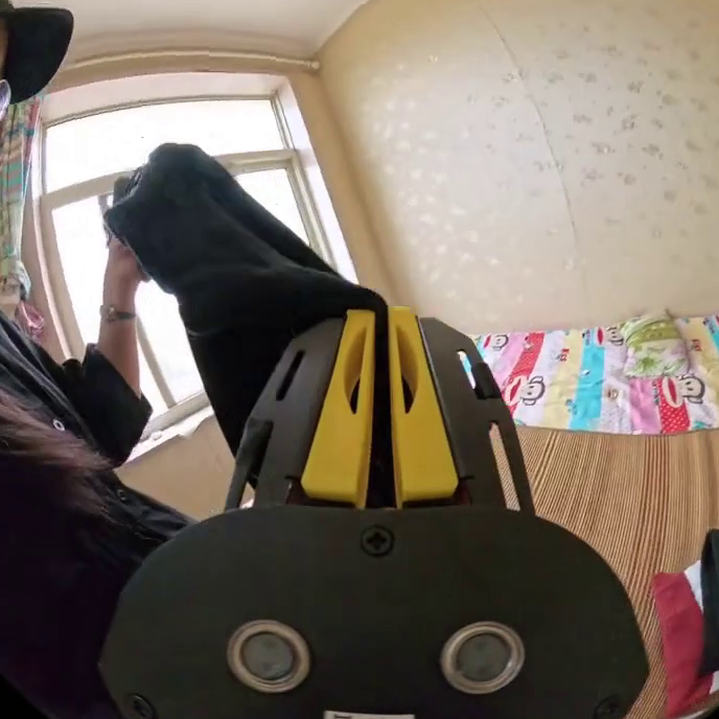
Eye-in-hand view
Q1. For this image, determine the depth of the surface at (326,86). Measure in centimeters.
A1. 167.8 cm

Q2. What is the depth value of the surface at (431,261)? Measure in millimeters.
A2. 1871 mm

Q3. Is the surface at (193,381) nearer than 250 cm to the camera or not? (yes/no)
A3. yes

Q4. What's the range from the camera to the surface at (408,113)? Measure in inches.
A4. 55.7 in

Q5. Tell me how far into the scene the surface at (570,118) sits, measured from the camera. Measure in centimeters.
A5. 84.5 cm

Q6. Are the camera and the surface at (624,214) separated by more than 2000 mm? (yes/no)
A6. no

